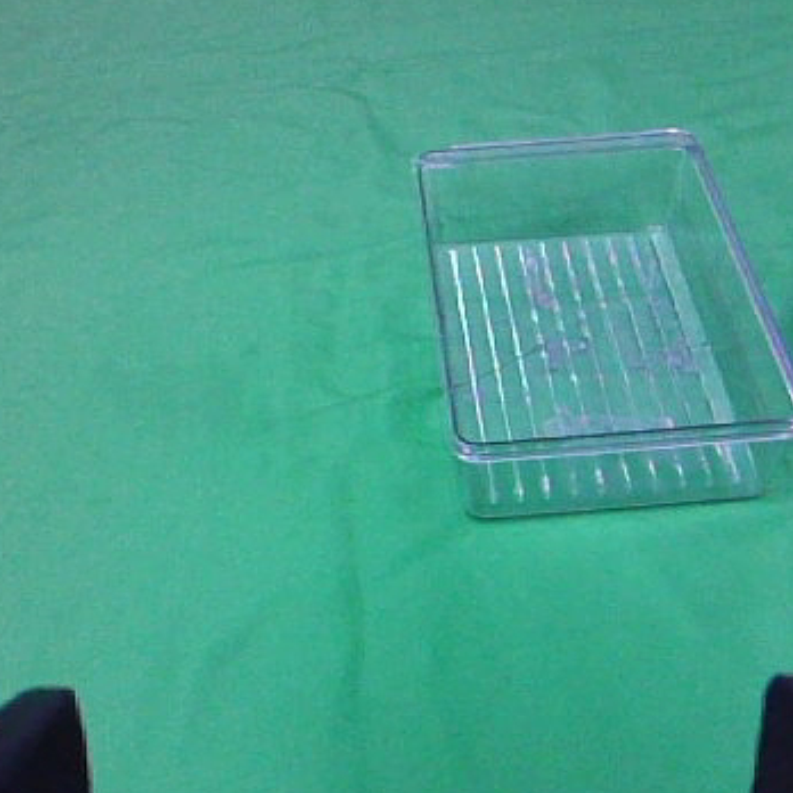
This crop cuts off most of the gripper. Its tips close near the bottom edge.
lateral correction for the green cloth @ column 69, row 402: left
the container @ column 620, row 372 side-to-side offset from the gripper axis (centimetres): right: 9.6
forward reach from the jaw tips to the container (centimetres): 37.7
